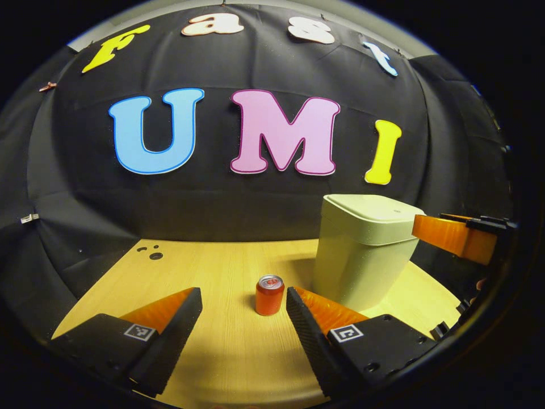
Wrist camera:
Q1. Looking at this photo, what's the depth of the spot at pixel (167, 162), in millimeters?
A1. 480 millimeters.

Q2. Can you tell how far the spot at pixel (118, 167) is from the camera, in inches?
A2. 17.3 inches.

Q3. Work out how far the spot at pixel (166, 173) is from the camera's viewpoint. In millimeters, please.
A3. 500 millimeters.

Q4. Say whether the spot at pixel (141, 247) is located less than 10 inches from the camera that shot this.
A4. No.

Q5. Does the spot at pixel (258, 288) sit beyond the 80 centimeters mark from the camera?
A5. No.

